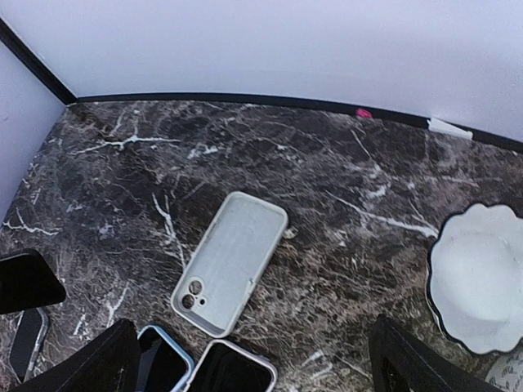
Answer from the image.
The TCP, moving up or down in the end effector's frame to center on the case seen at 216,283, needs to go 11.6 cm down.
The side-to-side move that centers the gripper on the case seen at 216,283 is 3.9 cm left.
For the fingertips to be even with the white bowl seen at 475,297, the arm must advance 7.3 cm.
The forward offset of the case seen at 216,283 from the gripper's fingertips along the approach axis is 15.3 cm.
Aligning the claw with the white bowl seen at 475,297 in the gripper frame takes 20.7 cm right and 8.2 cm down.
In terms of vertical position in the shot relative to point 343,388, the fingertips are further up.
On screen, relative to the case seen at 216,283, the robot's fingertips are lower.
